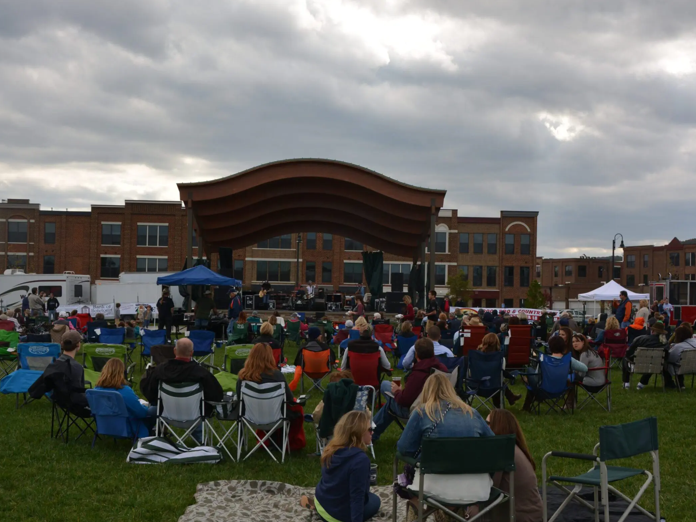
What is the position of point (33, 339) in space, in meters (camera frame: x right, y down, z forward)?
(-6.10, 1.52, 13.56)

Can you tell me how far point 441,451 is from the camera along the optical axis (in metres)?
4.41

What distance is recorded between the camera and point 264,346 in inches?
303

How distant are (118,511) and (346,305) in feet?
90.4

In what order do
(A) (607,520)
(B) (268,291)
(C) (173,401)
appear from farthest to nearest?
(B) (268,291), (C) (173,401), (A) (607,520)

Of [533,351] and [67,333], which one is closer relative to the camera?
[67,333]

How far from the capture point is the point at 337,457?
5.47 m

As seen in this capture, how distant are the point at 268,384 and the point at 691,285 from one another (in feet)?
92.4

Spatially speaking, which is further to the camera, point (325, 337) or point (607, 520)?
point (325, 337)

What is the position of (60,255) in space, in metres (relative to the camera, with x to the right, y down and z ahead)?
(-22.33, -0.45, 54.40)

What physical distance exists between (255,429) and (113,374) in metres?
1.67

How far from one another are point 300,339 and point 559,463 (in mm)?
12984

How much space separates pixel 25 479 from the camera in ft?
21.4

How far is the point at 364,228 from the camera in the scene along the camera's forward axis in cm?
2930

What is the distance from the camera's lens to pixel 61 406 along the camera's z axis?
26.3 ft

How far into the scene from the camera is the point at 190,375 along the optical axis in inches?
292

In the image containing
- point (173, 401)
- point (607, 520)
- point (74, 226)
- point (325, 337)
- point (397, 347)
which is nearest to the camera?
point (607, 520)

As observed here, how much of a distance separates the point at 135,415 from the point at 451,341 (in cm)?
704

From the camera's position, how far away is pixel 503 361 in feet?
33.1

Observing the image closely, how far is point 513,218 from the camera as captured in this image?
5719cm

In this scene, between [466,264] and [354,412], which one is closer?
[354,412]

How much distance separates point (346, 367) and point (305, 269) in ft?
149

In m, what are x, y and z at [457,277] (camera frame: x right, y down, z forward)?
(8.27, 1.25, 52.47)
